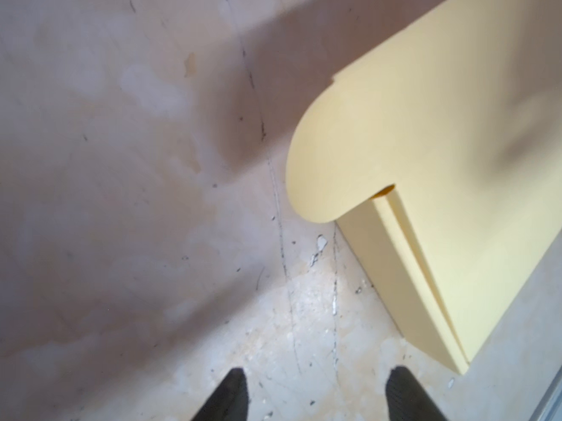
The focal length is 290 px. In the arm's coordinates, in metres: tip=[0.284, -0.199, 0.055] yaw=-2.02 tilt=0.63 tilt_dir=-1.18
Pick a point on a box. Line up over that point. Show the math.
Box: at (457, 181)
Where the gripper would land: (271, 334)
Gap right in the picture ≈ 0.067 m
Gap up in the picture ≈ 0.067 m
Picture right, in the arm's axes = (cos(yaw), sin(yaw)) = (cos(-2.02), sin(-2.02)) = (-0.434, -0.901)
Picture up, in the arm's axes = (-sin(yaw), cos(yaw)) = (0.901, -0.434)
Move = gap right × picture right + gap up × picture up = 0.067 × (-0.434, -0.901) + 0.067 × (0.901, -0.434) = (0.031, -0.089) m
New position = tip + move = (0.284, -0.199) + (0.031, -0.089) = (0.315, -0.288) m
Distance to move = √(0.031² + (-0.089)²) = 0.094 m
Lined up to begin with (within 0.02 m)? 0.094 ≥ 0.02, so no
